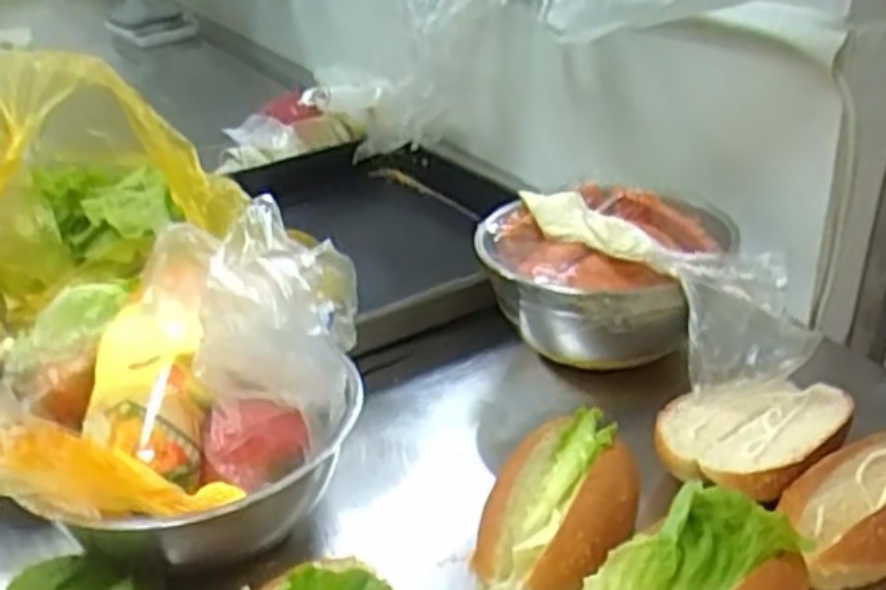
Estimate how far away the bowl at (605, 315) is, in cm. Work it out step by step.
Edges: (474, 249), (739, 242)
Physical span ≈ 22.9 cm
Apparent span = √((739 - 474)² + (249 - 242)²) = 265 px
Focal length ≈ 970 px
Depth = focal length · physical span / apparent span = 970 · 22.9 / 265 = 83.8 cm
